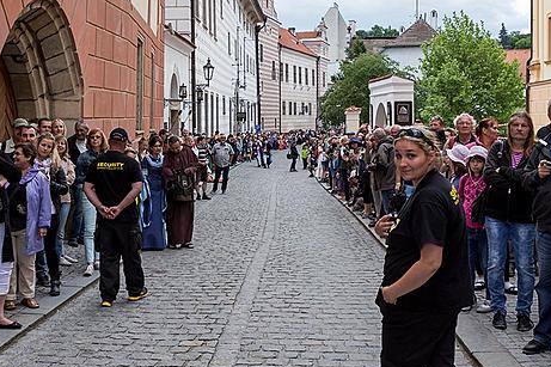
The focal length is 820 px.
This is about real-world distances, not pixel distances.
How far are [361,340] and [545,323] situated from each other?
1.52m

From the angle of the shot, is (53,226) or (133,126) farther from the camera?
(133,126)

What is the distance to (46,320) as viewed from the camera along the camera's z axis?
784 cm

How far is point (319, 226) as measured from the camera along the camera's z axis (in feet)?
53.4

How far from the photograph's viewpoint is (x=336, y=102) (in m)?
79.8

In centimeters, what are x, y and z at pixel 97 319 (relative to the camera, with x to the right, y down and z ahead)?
(-172, 131, 791)

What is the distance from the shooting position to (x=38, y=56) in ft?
39.3

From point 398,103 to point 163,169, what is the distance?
1079 inches

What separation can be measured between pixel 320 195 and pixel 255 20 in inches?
1455

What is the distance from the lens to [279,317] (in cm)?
807

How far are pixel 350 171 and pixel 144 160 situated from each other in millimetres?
9146

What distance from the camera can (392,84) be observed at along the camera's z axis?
39.1 m

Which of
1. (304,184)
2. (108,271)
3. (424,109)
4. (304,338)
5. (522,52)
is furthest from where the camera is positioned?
(522,52)

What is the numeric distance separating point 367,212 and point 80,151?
25.5 feet

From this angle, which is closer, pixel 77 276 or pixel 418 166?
pixel 418 166

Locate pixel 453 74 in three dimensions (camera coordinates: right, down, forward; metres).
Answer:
(9.94, -6.11, 45.82)

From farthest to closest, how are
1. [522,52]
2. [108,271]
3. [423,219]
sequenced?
[522,52], [108,271], [423,219]

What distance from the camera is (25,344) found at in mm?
6955

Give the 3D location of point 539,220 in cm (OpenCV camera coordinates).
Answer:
(211, 29, 671)

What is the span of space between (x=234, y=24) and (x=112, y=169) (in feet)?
131

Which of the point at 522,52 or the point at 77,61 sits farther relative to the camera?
the point at 522,52

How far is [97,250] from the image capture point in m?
8.95

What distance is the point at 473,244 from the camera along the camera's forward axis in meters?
8.83
